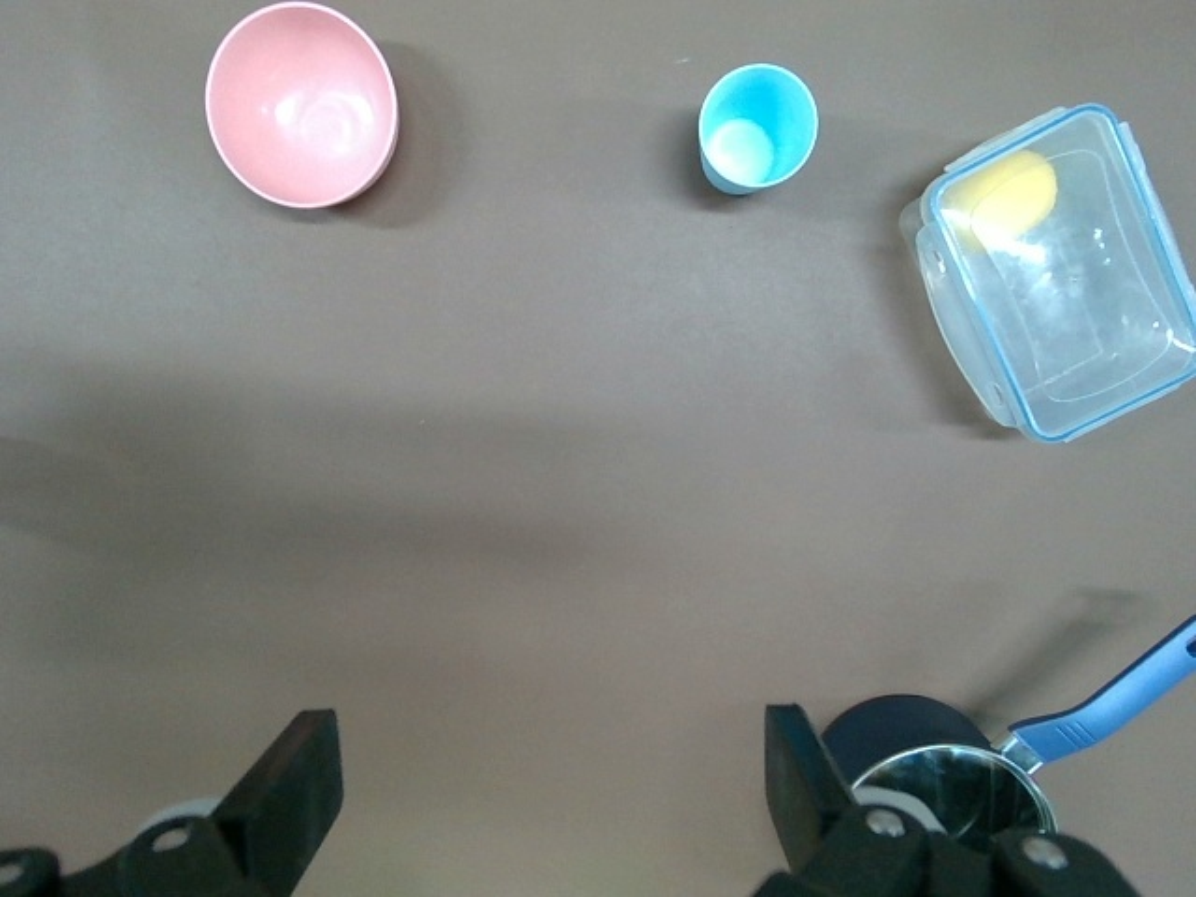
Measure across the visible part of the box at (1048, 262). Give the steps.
Physical size ≈ 21.1 cm
Opposite edges: (998, 139), (1112, 419)
Size in pixels = √((1112 − 998)² + (419 − 139)²) = 302 px
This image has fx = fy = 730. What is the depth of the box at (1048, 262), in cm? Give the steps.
Depth = focal length × physical size / size in pixels = 730 × 21.1 / 302 = 51.0 cm
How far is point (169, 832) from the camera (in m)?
0.104
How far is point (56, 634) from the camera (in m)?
0.622
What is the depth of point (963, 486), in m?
0.580
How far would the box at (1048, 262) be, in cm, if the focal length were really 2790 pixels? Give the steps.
Depth = focal length × physical size / size in pixels = 2790 × 21.1 / 302 = 194.9 cm
